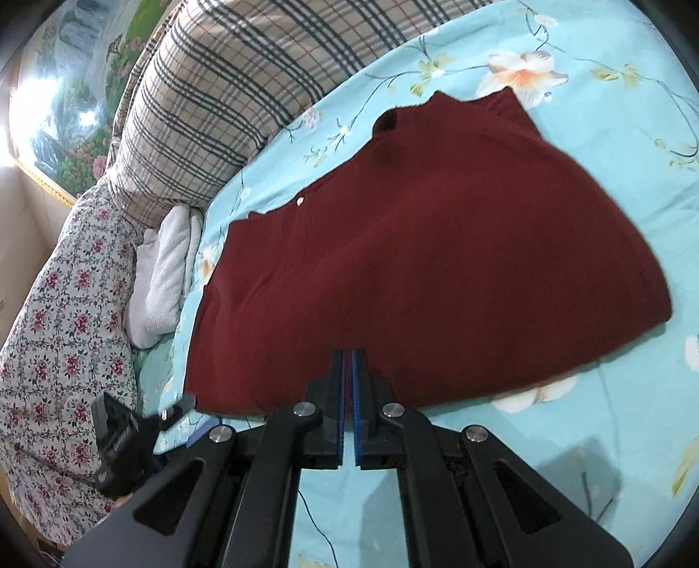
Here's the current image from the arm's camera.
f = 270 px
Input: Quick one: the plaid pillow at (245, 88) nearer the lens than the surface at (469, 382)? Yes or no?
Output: no
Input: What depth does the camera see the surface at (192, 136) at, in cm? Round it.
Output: roughly 42 cm
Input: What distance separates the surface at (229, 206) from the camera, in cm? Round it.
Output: roughly 50 cm
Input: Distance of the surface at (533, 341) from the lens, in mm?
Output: roughly 99 mm
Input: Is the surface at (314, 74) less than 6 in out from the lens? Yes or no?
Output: no
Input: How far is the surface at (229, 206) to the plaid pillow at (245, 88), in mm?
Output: roughly 246 mm
